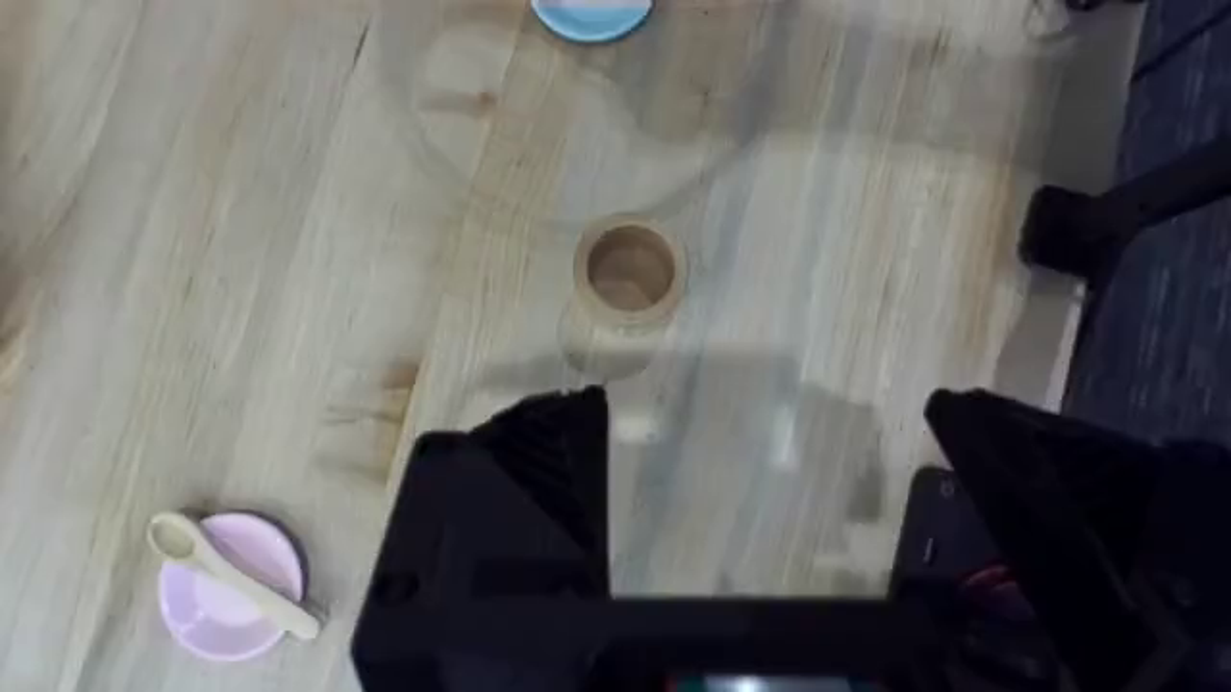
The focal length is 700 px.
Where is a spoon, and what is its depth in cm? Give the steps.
Location: (177, 539)
Edges: (151, 523), (318, 622)
Apparent size = √((318 - 151)² + (622 - 523)²) = 194 px
True size ≈ 10.7 cm
Depth = focal length × true size / apparent size = 700 × 10.7 / 194 = 38.6 cm
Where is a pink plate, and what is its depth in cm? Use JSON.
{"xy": [220, 627], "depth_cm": 38.4}
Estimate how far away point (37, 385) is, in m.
0.41
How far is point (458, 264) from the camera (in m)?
0.41
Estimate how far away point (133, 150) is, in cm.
41.9
